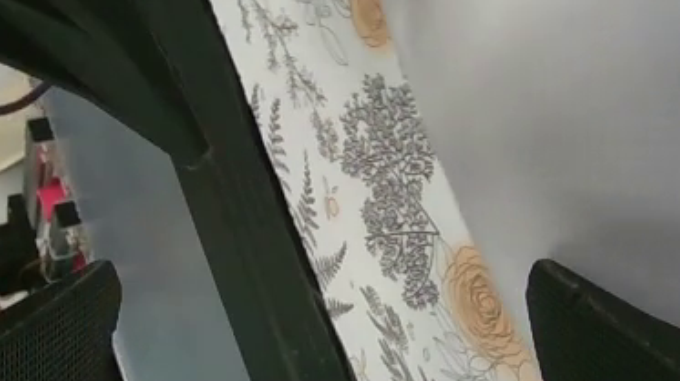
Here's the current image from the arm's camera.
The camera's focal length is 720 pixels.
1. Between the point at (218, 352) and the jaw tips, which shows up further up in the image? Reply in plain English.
In the image, the jaw tips appear further up.
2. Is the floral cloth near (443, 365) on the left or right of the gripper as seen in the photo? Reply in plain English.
For the floral cloth, it's right.
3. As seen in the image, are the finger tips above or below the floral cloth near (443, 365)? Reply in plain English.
The finger tips appear above the floral cloth near (443, 365) in the image.
